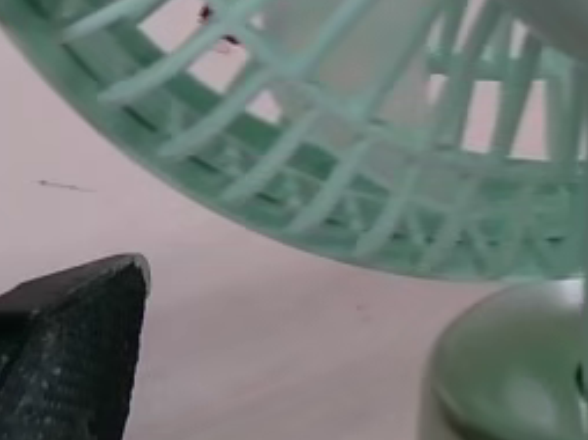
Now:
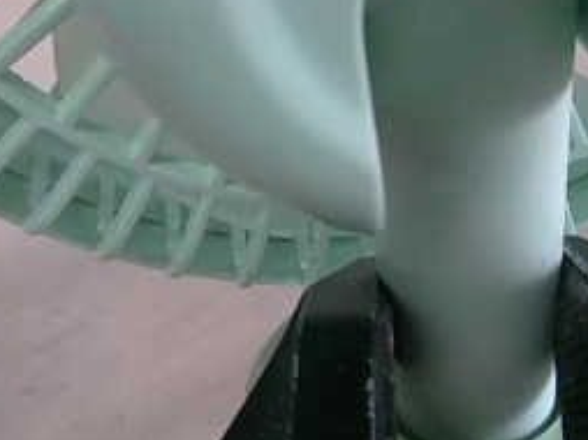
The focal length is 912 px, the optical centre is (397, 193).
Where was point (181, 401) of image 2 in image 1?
out of view
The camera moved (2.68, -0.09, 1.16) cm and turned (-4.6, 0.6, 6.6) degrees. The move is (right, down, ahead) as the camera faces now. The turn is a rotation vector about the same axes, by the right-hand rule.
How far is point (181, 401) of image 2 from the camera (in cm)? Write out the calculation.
Match in image 1: out of view, so can't triangulate
Depth ≈ 24.2 cm
